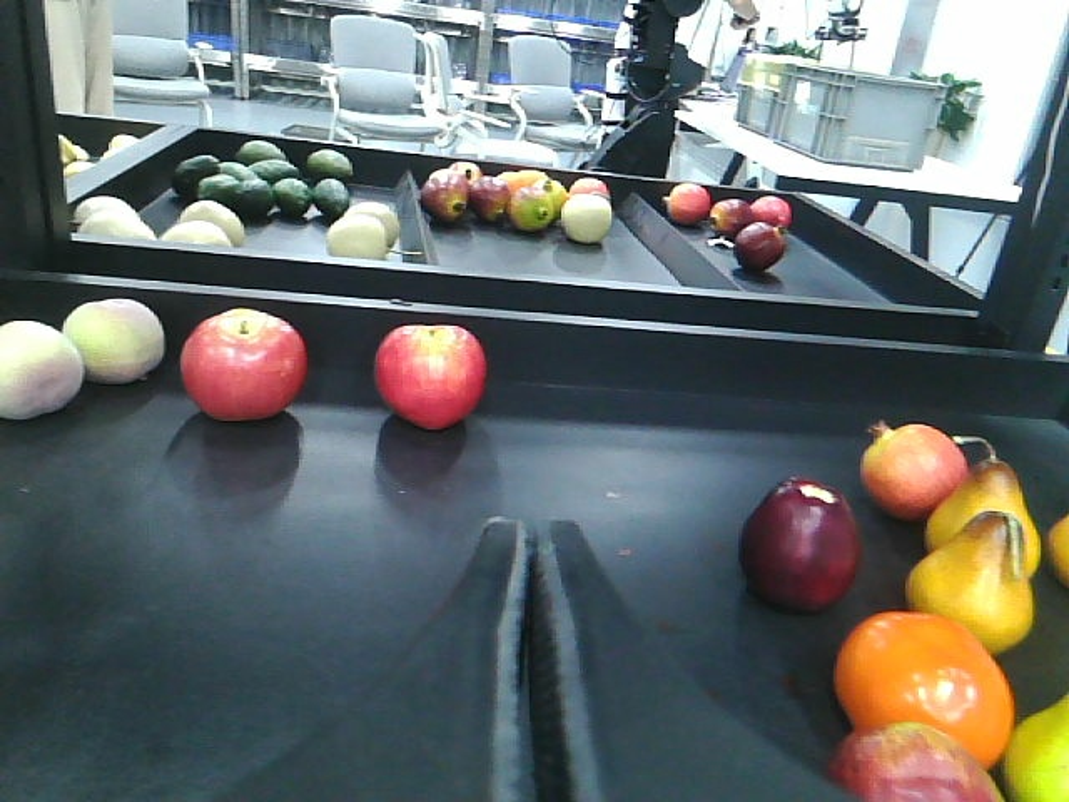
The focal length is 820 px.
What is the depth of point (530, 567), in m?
0.100
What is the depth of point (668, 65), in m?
2.368
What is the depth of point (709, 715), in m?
0.072
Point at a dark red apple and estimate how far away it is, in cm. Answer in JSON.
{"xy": [799, 543], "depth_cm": 53.3}
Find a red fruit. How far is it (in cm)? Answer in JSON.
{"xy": [914, 466], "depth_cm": 65.7}
